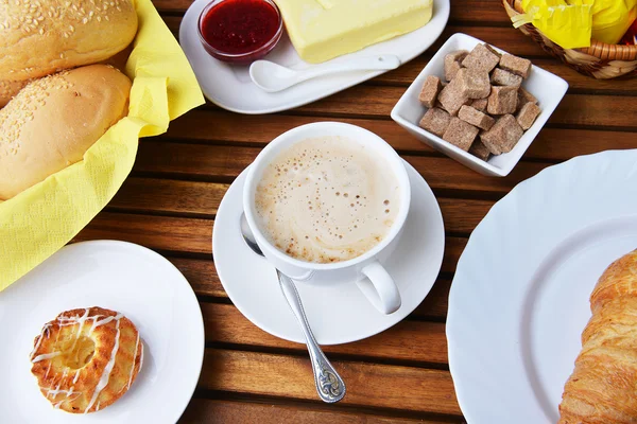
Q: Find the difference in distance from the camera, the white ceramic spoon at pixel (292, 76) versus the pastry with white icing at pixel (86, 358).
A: 105 mm
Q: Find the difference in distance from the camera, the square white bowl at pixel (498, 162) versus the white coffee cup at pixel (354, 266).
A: 88 mm
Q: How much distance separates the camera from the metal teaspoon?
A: 516 mm
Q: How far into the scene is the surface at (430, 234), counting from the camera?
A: 554 mm
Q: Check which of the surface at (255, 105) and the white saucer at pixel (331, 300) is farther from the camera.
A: The surface at (255, 105)
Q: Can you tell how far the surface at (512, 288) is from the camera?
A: 531 mm
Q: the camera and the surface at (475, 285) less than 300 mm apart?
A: No
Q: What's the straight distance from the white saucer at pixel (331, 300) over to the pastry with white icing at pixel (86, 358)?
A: 156 mm
